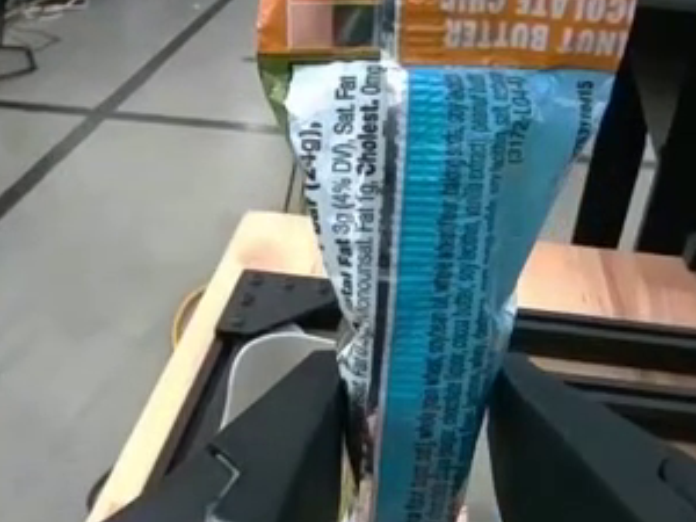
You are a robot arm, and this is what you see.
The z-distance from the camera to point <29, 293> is 184 cm.
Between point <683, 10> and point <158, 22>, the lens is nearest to point <683, 10>.
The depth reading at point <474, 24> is 9 cm.
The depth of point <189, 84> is 297 cm.
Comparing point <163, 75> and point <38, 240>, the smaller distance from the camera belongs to point <38, 240>.
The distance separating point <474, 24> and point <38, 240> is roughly 212 cm.
